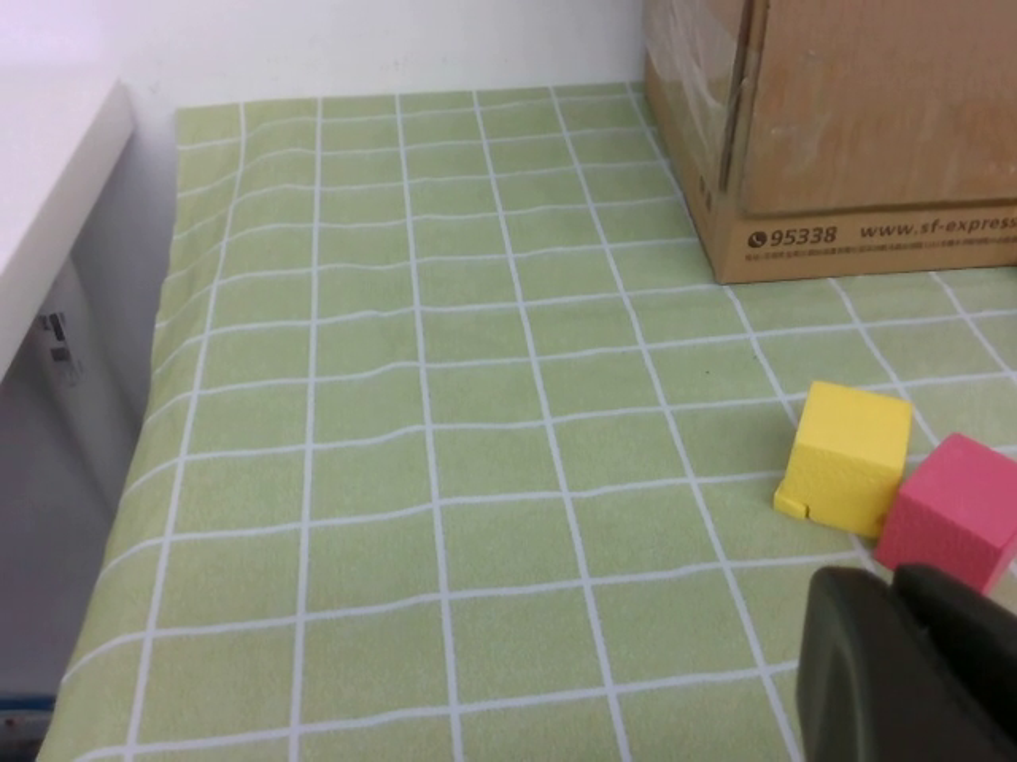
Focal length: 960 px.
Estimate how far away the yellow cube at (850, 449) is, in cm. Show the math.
Actual size ≈ 5.1 cm
Edge pixels: (826, 524), (869, 392)
Size in pixels = √((869 - 826)² + (524 - 392)²) = 139 px
Distance from the camera = focal length · actual size / size in pixels = 960 · 5.1 / 139 = 35.2 cm
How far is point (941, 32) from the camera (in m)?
0.383
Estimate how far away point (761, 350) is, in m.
0.436
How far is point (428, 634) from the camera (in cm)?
32.7
